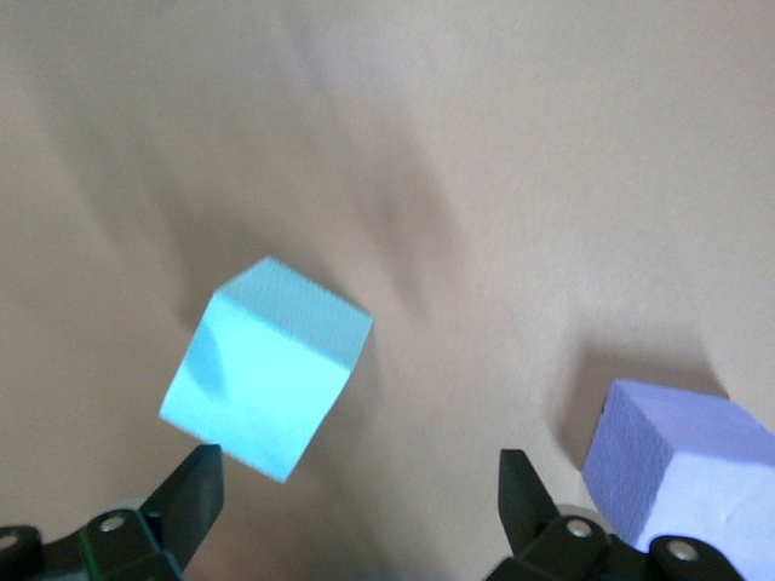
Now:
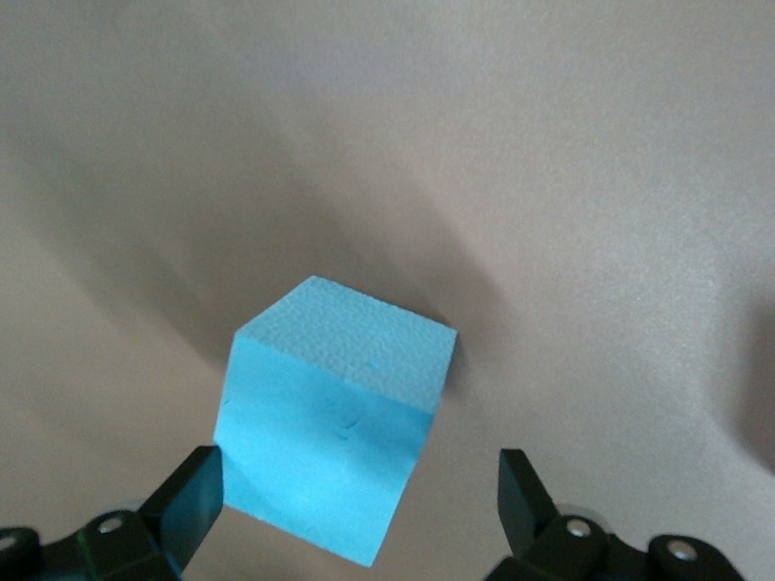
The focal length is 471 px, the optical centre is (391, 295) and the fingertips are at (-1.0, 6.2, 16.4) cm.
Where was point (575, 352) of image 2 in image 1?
[459, 353]
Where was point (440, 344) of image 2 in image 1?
[360, 325]
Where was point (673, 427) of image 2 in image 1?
[517, 422]
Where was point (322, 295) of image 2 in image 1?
[276, 275]
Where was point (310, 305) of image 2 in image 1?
[267, 280]
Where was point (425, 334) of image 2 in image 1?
[350, 317]
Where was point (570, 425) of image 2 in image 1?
[445, 408]
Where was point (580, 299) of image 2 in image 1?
[471, 314]
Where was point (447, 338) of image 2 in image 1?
[365, 322]
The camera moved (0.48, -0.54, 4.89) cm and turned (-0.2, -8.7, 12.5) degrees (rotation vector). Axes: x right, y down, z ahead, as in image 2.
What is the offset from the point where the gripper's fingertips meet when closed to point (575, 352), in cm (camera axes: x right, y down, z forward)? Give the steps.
Same point in image 1: (459, 353)
Lens distortion: small
Corrected for the turn = (459, 353) rotated by (0.2, 8.7, -12.5) degrees = (545, 329)
Shift in x = 545 − 575 = -30 px
Pixels from centre = 545 − 391 = 154 px
Depth = (focal length × move right − pixels from centre × move ahead) / shift = (471 × 0.48 − 154 × 4.89) / (-30) = (226.08 − 753.06) / (-30) = -526.98 / (-30) = 17.6 cm
Right of the camera = (x − centre x) × depth / focal length = (575 − 391) × 17.6 / 471 = 6.9 cm
Down from the camera = (y − centre y) × depth / focal length = (352 − 295) × 17.6 / 471 = 2.1 cm
Offset = (right, down, depth) − fingertips = (6.9, 2.1, 17.6) − (-1.0, 6.2, 16.4) = (7.9, -4.1, 1.2) cm
Would closing now pinch that exact spot? no
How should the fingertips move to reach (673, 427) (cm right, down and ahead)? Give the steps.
Same point in image 1: (517, 422)
Lens distortion: small
Corrected for the turn = (517, 422) rotated by (0.2, 8.7, -12.5) degrees = (623, 388)
Shift in x = 623 − 673 = -50 px
Pixels from centre = 623 − 391 = 232 px
Depth = (focal length × move right − pixels from centre × move ahead) / shift = (471 × 0.48 − 232 × 4.89) / (-50) = (226.08 − 1134.48) / (-50) = -908.4 / (-50) = 18.2 cm
Right of the camera ≈ 11.1 cm
Down from the camera ≈ 5.1 cm
Offset = (right, down, depth) − fingertips = (11.1, 5.1, 18.2) − (-1.0, 6.2, 16.4) = (12.1, -1.1, 1.8) cm
Would closing now pinch that exact spot? no
